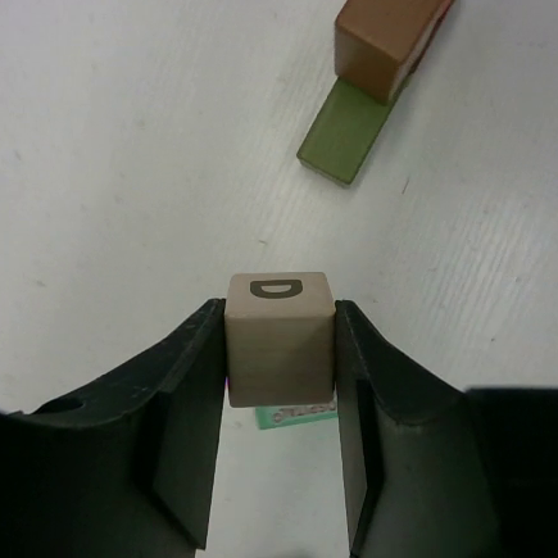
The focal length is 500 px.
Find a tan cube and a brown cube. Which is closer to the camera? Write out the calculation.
Tan cube: at (277, 312), depth ≈ 12.9 cm
Brown cube: at (386, 21), depth ≈ 19.5 cm
Depths: 12.9 < 19.5
Answer: tan cube
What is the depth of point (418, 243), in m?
0.283
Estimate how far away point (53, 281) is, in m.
0.302
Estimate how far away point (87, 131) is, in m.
0.297
